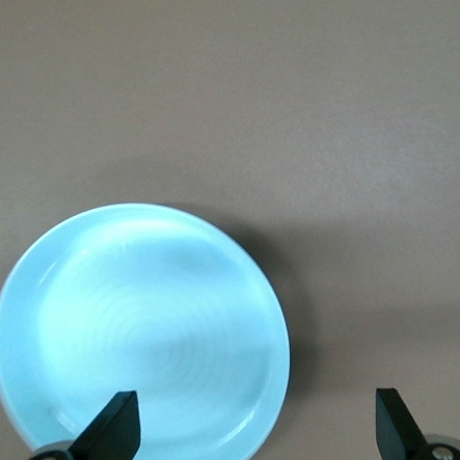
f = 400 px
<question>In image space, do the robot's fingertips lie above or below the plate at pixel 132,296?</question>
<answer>below</answer>
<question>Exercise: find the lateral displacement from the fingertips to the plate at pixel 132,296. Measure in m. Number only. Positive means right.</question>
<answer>-0.085</answer>
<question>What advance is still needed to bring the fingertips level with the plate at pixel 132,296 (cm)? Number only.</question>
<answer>9.5</answer>
